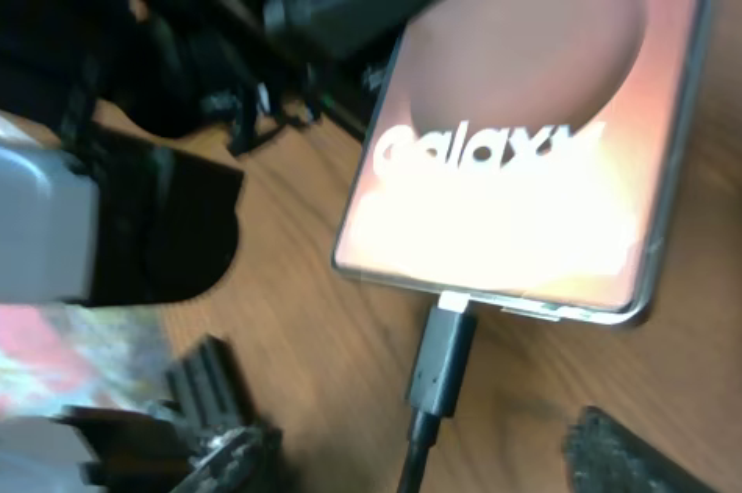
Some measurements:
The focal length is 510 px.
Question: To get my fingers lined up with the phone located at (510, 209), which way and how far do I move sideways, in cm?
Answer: right: 2.1

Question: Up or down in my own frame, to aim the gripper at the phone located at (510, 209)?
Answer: up

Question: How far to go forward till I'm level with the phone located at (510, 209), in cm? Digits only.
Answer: 2.7

